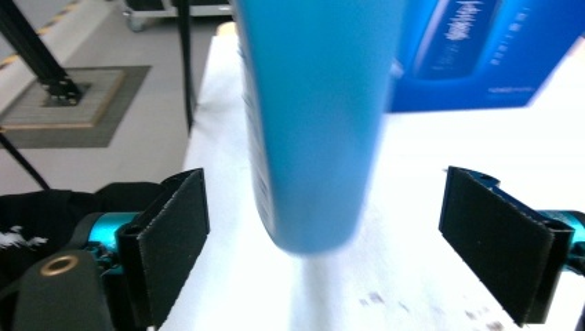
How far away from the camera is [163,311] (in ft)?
0.234

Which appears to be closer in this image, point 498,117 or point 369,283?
point 369,283

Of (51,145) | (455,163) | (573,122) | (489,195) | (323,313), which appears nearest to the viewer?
(489,195)

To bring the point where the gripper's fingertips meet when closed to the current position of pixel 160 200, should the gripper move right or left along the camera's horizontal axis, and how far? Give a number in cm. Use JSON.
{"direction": "left", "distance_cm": 4.3}

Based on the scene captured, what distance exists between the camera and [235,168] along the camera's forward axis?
0.301 meters

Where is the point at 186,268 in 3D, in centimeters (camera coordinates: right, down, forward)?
(-3.0, 3.0, 8.6)

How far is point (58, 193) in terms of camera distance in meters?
0.366

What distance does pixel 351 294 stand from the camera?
21.9 centimetres

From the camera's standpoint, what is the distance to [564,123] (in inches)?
12.91

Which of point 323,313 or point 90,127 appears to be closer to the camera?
point 323,313

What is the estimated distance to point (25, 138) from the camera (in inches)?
56.86

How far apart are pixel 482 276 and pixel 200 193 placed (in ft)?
0.291

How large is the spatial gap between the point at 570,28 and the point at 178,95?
1611mm

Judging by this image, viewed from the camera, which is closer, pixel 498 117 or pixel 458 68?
pixel 458 68

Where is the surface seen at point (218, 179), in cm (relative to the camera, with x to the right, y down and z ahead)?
(-7.1, 1.5, 29.3)

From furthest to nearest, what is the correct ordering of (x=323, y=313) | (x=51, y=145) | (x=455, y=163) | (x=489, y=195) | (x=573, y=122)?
(x=51, y=145)
(x=573, y=122)
(x=455, y=163)
(x=323, y=313)
(x=489, y=195)

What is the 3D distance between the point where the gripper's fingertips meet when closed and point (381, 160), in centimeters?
20.6

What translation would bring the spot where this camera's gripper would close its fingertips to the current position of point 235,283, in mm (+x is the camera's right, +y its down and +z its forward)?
(-52, 83, 115)

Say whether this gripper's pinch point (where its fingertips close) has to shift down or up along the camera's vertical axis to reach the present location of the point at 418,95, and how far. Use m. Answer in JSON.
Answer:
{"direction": "up", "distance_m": 0.081}

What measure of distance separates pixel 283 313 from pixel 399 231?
11.5 cm

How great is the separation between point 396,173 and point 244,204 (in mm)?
148

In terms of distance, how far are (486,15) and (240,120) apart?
25.7 cm

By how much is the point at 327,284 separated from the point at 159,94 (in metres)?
1.656

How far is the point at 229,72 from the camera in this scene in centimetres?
41.4

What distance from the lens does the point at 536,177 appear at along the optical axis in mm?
282

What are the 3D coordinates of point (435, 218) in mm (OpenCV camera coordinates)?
(123, 46, 256)

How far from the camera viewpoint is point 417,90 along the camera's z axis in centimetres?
31.5
